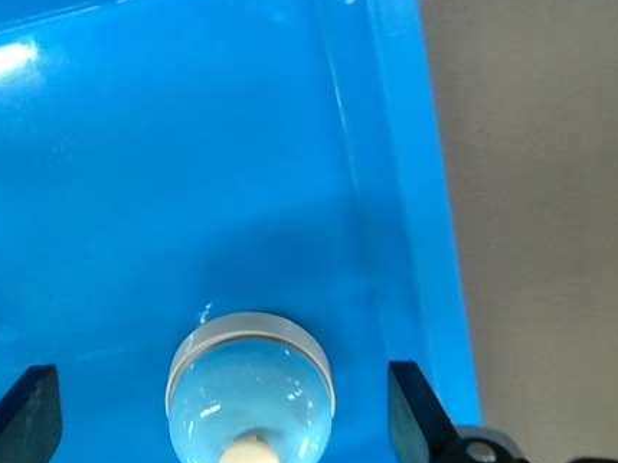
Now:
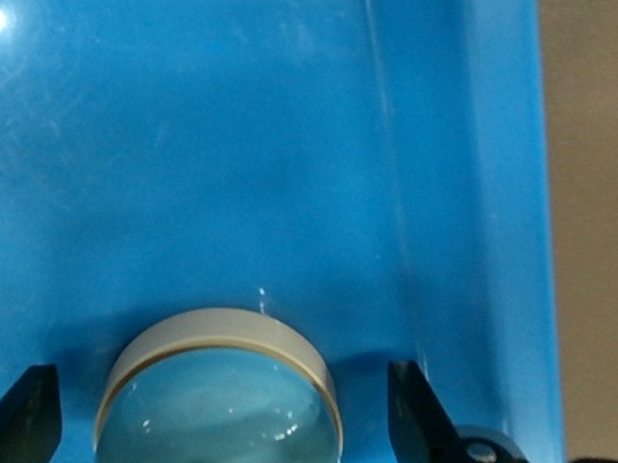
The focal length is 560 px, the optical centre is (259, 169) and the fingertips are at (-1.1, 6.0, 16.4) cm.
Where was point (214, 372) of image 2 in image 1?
[245, 356]
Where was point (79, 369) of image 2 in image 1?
[152, 356]
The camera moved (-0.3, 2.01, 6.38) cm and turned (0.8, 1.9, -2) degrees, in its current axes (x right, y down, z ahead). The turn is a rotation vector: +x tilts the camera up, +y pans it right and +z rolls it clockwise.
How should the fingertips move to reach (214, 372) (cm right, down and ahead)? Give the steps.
Same point in image 1: (245, 356)
Lens distortion: small
With the camera's turn undone = (245, 356) rotated by (-0.8, -1.9, 2) degrees = (220, 364)
Parallax in y = 364 - 372 = -8 px, too small to triangulate
Depth ≈ 12.9 cm
Right of the camera = (x - centre x) · depth / focal length = (214 - 259) · 12.9 / 560 = -1.0 cm
Down from the camera = (y - centre y) · depth / focal length = (372 - 169) · 12.9 / 560 = 4.7 cm
Offset = (right, down, depth) - fingertips = (-1.0, 4.7, 12.9) - (-1.1, 6.0, 16.4) = (0.1, -1.3, -3.5) cm
Between the fingers? maybe
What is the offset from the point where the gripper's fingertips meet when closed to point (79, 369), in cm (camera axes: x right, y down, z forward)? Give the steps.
Same point in image 1: (152, 356)
Lens distortion: small
With the camera's turn undone = (152, 356) rotated by (-0.8, -1.9, 2) degrees = (125, 362)
Parallax in x = 125 - 79 = 46 px
Pixels from centre = 125 - 259 = -134 px
Depth = (focal length · move right - pixels from centre · move ahead) / parallax = (560 · (-0.3) - (-134) · 6.38) / 46 = (-168 - (-854.92)) / 46 = 686.92 / 46 = 14.9 cm
Right of the camera = (x - centre x) · depth / focal length = (79 - 259) · 14.9 / 560 = -4.8 cm
Down from the camera = (y - centre y) · depth / focal length = (369 - 169) · 14.9 / 560 = 5.3 cm
Offset = (right, down, depth) - fingertips = (-4.8, 5.3, 14.9) - (-1.1, 6.0, 16.4) = (-3.7, -0.7, -1.5) cm
Between the fingers? maybe
